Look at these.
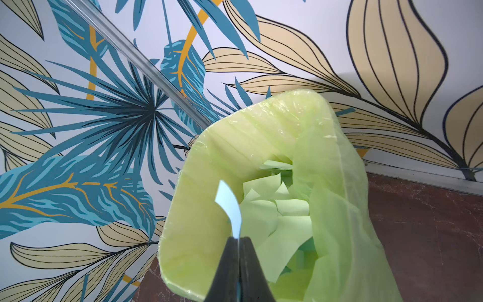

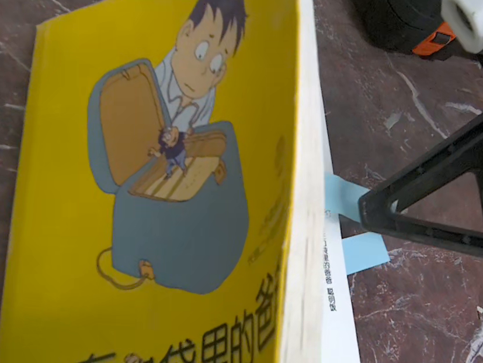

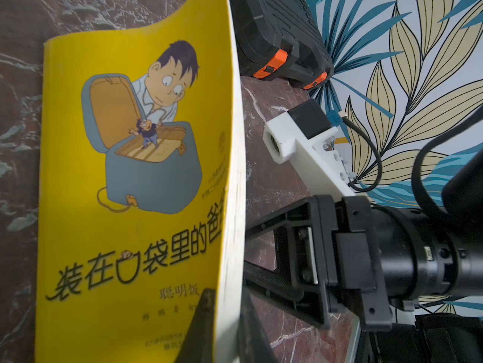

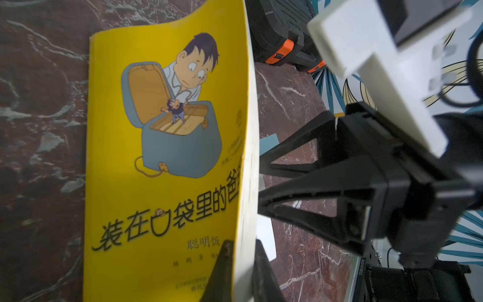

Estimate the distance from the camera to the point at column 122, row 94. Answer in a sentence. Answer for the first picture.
The point at column 122, row 94 sits about 505 millimetres away.
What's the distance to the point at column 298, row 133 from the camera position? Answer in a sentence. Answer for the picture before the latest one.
I'd estimate 167 millimetres.
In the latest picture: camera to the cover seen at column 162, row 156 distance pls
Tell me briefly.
Approximately 129 millimetres.
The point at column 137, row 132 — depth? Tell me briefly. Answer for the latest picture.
Approximately 137 millimetres.
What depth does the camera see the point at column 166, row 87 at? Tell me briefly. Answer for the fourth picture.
Maybe 140 millimetres.
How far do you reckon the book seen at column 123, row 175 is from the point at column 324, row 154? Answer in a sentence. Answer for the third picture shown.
It's about 151 millimetres.
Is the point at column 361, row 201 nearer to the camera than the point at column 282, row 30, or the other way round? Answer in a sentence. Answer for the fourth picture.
I'd say the point at column 361, row 201.
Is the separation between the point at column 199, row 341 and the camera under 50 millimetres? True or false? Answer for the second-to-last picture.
false
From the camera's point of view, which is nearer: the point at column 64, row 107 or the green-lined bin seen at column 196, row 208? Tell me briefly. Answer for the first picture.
The green-lined bin seen at column 196, row 208.
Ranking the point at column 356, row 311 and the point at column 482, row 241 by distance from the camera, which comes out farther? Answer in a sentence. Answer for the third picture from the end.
The farther one is the point at column 356, row 311.
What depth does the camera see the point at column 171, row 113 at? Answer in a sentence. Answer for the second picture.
The point at column 171, row 113 sits about 149 millimetres away.
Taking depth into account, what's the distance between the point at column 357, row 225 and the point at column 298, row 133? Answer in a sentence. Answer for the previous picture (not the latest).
They're about 78 millimetres apart.
